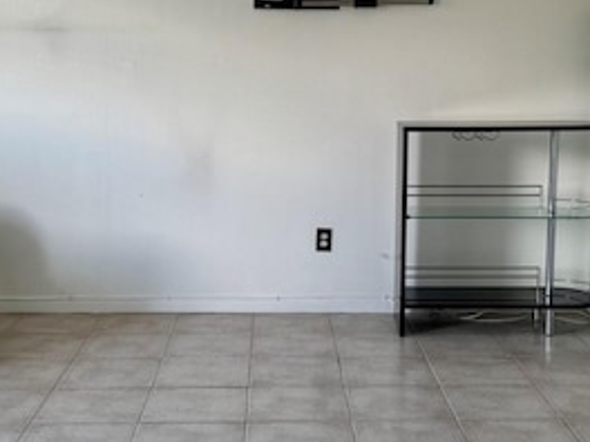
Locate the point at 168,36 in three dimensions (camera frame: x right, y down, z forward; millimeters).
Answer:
(-620, -907, 4475)

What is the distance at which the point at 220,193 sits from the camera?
4.61 meters

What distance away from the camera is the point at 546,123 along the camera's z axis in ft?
14.0

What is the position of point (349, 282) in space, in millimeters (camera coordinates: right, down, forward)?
(280, 310, 4710)

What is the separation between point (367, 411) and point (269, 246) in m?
1.42

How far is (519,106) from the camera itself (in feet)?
14.9

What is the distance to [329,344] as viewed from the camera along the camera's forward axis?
4.22m

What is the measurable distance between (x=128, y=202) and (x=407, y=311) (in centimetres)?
151

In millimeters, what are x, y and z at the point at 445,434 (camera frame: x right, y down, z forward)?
(524, 738, 3227)

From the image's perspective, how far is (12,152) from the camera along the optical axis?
14.9 feet

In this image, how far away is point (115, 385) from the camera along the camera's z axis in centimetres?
370

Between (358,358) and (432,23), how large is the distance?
5.51 ft

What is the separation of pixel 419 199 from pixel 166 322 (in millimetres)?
1395

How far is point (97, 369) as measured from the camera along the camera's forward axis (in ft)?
12.7

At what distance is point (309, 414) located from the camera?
3398 mm

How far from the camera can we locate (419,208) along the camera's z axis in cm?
461

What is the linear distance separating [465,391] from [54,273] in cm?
218

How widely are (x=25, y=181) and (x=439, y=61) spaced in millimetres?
2138
